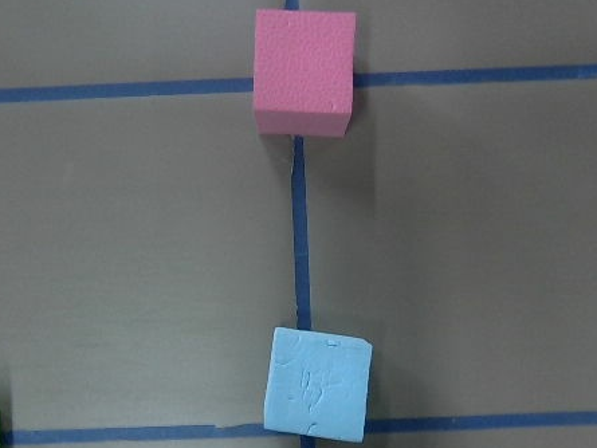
width across the pink block located at column 303, row 47 ... 5.7 centimeters
the pink block located at column 303, row 47 distance from lens ... 36.4 centimeters
